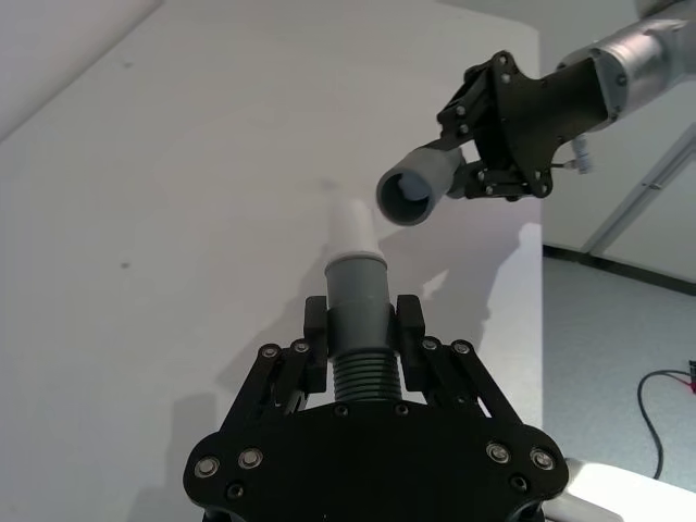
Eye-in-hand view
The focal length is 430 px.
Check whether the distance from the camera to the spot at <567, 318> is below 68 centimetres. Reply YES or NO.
NO

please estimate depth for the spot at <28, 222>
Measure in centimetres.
Approximately 29 centimetres

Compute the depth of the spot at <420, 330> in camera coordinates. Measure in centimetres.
Approximately 16 centimetres

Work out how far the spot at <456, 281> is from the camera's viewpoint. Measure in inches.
Approximately 14 inches

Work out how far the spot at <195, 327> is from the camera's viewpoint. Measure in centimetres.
Approximately 28 centimetres

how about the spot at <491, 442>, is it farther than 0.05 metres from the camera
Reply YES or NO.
YES

